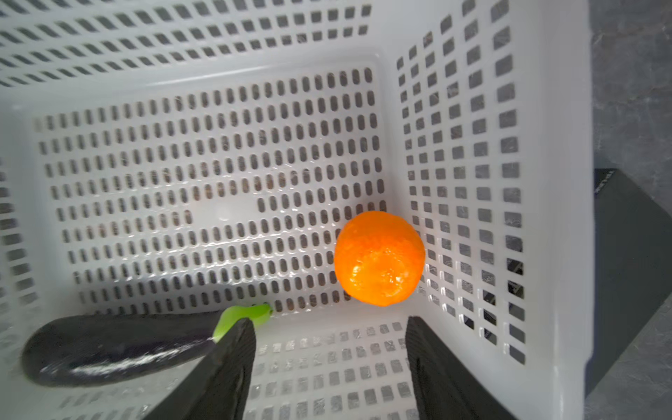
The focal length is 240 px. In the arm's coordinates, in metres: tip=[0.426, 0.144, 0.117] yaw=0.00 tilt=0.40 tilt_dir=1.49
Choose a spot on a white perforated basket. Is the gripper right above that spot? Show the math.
White perforated basket: at (553, 145)
Spot straight below the gripper: (323, 257)
Gap right in the image ≈ 0.090 m
Gap up in the image ≈ 0.071 m
Image right, in the arm's axes = (cos(yaw), sin(yaw)) = (cos(0.00), sin(0.00)) = (1.000, 0.000)
Image up, in the arm's axes = (-sin(yaw), cos(yaw)) = (0.000, 1.000)
Move = gap right × image right + gap up × image up = 0.090 × (1.000, 0.000) + 0.071 × (0.000, 1.000) = (0.090, 0.071) m
New position = tip + move = (0.426, 0.144) + (0.090, 0.071) = (0.516, 0.215) m
Length of the move = √(0.090² + 0.071²) = 0.115 m
Lined up (within 0.02 m)? 0.115 ≥ 0.02, so no
